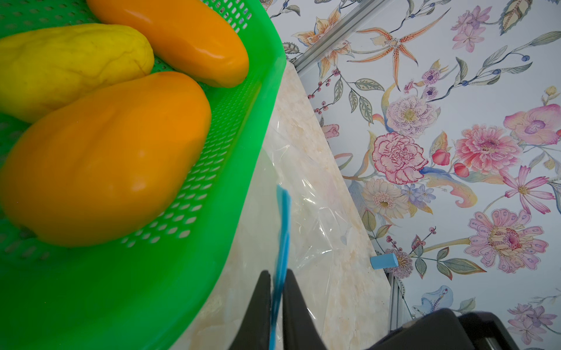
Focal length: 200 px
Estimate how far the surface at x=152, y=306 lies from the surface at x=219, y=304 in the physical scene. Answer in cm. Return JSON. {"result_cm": 13.4}
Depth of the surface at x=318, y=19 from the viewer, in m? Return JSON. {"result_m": 0.577}
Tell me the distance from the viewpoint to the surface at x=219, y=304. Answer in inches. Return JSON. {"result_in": 6.9}
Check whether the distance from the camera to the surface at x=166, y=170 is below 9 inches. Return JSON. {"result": true}
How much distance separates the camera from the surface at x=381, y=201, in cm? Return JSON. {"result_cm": 63.6}
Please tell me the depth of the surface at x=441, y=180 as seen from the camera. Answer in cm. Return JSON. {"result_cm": 55.1}
